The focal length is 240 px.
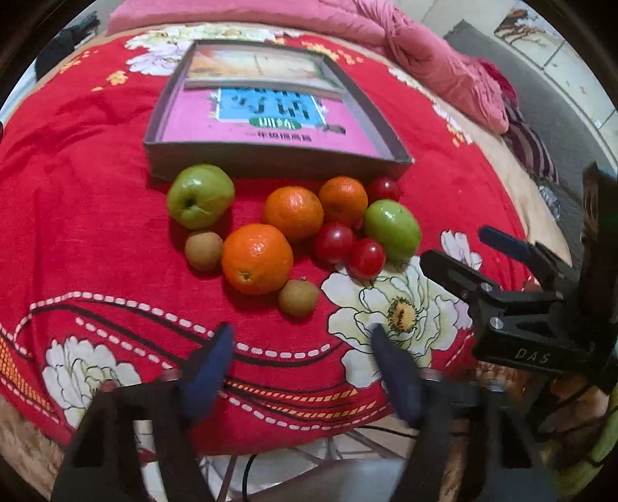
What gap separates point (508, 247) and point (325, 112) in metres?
0.243

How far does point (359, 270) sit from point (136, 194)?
16.9 cm

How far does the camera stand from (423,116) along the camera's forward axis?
0.327 m

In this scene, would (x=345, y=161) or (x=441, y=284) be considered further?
(x=345, y=161)

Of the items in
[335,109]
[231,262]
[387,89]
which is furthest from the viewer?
[387,89]

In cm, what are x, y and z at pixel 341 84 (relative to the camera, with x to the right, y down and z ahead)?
(5.4, -26.0, 27.0)

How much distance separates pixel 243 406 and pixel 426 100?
0.581 m

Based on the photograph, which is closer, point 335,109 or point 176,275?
point 176,275

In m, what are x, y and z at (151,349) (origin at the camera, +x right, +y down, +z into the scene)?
(-0.087, 0.049, 0.110)

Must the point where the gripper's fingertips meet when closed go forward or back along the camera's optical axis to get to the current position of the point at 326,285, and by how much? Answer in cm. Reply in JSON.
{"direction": "forward", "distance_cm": 3.0}

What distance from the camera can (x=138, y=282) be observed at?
11.8 cm

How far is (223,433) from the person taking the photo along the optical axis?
115 millimetres

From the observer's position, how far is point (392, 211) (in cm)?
17.0

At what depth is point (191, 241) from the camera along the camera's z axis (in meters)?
0.129

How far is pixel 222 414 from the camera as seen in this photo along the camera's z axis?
11.7cm

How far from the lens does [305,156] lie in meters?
0.160

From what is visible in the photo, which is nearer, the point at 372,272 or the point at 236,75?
the point at 372,272

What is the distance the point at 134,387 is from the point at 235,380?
2.68 inches

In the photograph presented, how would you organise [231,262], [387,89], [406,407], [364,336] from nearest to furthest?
[406,407] → [231,262] → [364,336] → [387,89]

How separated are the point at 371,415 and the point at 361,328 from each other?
7.6 centimetres

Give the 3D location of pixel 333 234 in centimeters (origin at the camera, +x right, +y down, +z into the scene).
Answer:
(1.9, -2.0, 16.0)

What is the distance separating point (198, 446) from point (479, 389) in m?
0.158

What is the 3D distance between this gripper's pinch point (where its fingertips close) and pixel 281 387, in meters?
0.044

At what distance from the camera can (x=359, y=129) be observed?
244 millimetres

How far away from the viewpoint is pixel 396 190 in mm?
192

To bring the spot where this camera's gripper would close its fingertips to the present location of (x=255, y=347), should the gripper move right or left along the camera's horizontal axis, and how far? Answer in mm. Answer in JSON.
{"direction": "left", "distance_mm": 28}

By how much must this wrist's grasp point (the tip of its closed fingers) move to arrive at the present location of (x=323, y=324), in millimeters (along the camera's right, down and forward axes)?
(12, 3, 18)
